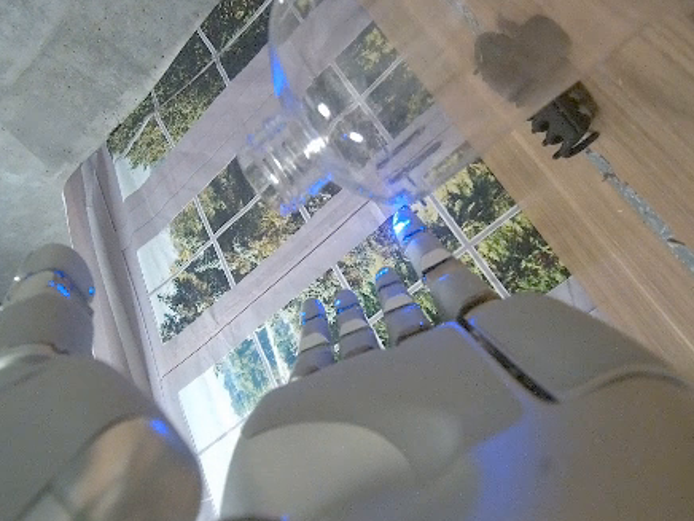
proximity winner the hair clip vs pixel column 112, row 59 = hair clip
